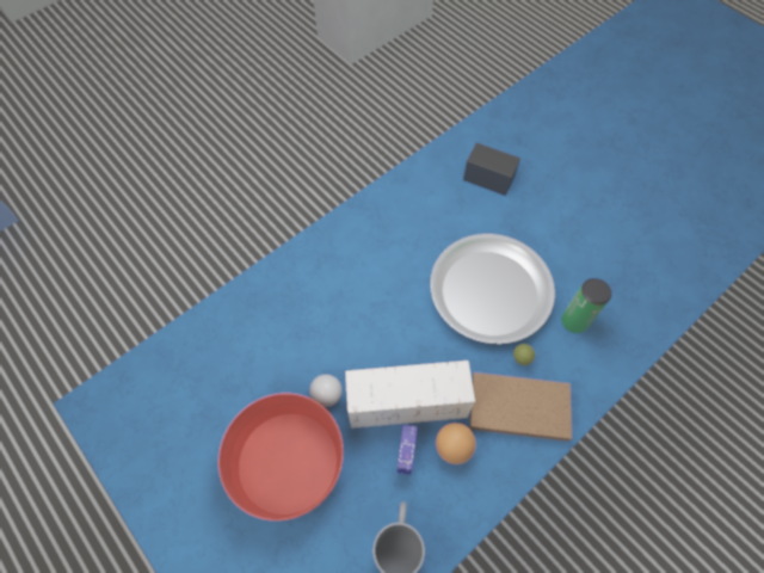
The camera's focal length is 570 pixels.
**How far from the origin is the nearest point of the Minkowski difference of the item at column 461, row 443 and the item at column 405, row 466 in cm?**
around 3.5 cm

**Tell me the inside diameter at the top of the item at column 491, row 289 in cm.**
around 23.7 cm

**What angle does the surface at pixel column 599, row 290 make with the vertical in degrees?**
around 90°

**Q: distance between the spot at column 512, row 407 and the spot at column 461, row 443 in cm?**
around 13.1 cm

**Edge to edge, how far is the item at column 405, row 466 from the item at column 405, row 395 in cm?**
around 1.5 cm

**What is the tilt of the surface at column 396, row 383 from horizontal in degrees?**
around 0°

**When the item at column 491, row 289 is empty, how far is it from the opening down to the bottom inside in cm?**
around 2.6 cm

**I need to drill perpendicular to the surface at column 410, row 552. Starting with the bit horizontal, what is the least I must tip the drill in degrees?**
around 90°

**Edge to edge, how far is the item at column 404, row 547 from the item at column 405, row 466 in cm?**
around 5.0 cm

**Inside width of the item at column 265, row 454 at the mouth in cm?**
around 19.5 cm

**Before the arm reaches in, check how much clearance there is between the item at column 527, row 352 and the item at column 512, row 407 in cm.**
around 2.6 cm

